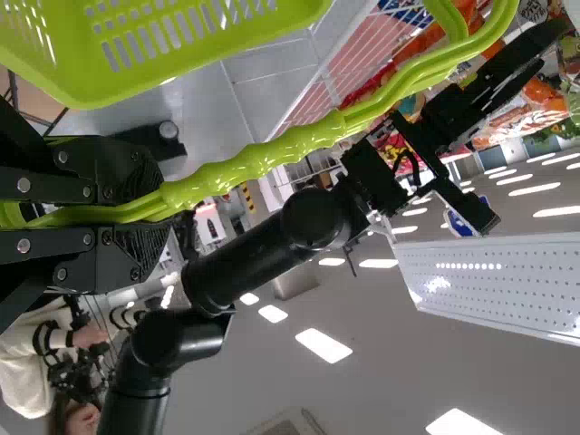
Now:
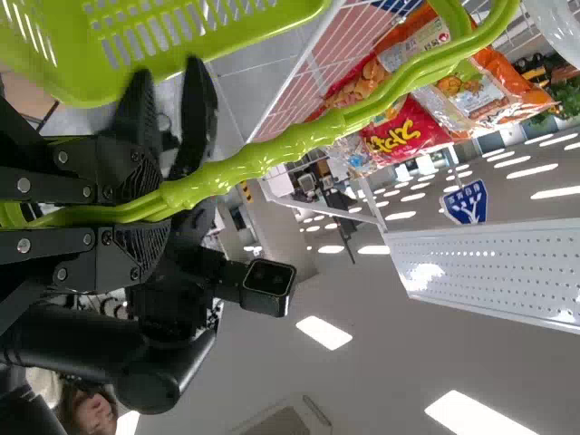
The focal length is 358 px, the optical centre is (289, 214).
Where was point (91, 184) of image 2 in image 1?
on the gripper
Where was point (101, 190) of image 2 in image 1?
on the gripper
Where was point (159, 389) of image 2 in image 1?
moved
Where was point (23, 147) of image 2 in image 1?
on the gripper
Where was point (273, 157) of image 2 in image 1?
moved
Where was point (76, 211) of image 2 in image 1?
on the gripper
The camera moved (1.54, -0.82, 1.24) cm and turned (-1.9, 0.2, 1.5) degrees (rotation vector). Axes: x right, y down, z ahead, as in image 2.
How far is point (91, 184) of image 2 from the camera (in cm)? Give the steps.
Match in image 1: it moves with the camera, so can't triangulate
Estimated depth ≈ 14.3 cm
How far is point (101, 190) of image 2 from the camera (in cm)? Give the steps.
Match in image 1: it moves with the camera, so can't triangulate
Estimated depth ≈ 14.8 cm
